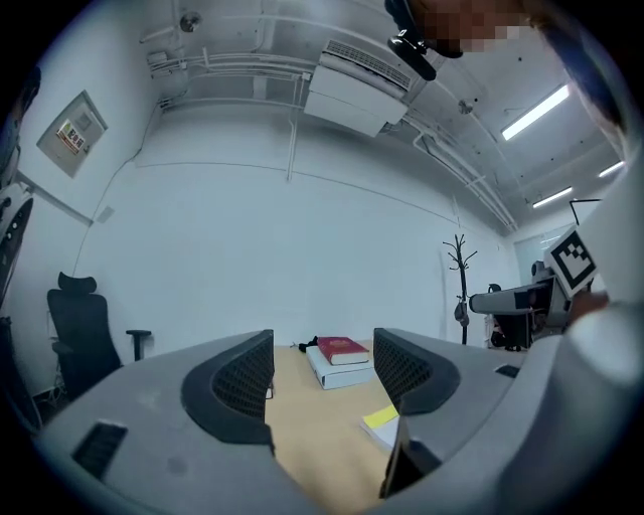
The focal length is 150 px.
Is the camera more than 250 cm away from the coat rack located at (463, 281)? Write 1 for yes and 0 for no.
0

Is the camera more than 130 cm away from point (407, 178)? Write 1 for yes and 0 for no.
1

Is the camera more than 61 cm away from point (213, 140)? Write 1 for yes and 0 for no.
1

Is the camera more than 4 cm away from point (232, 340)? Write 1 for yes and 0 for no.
1

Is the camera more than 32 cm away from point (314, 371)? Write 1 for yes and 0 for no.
1

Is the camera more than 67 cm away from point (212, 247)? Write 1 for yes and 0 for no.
1

